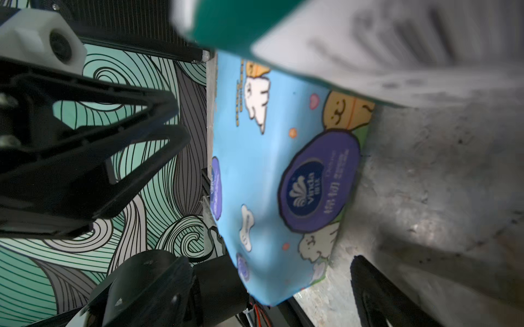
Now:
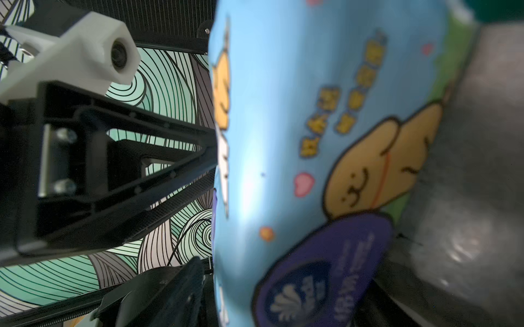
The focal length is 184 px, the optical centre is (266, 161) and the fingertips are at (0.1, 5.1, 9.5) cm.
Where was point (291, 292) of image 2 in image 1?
[302, 182]
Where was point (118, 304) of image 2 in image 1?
[106, 294]
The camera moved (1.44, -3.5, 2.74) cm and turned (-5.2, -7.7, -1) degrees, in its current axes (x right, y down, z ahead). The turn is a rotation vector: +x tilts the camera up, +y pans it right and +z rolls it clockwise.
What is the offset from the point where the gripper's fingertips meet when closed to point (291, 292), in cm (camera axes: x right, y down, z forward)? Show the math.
In image 1: (302, 182)
Lens distortion: small
Without the rotation = (302, 182) rotated by (5.2, 7.7, 1) degrees = (328, 167)
Disparity in y = 167 - 292 = -125 px
Pixels from centre = 167 - 161 = 6 px
Depth = (focal length × move down - pixels from centre × move ahead) / disparity = (184 × (-3.5) - 6 × 2.74) / (-125) = (-644 - 16.44) / (-125) = -660.44 / (-125) = 5.3 cm
Right of the camera ≈ 0.7 cm
Down from the camera ≈ 3.5 cm
From the fingertips = (right, down, depth) - fingertips = (0.7, 3.5, 5.3) - (0.1, 5.1, 9.5) = (0.6, -1.6, -4.2) cm
If I closed now, would that point be between the fingertips? no
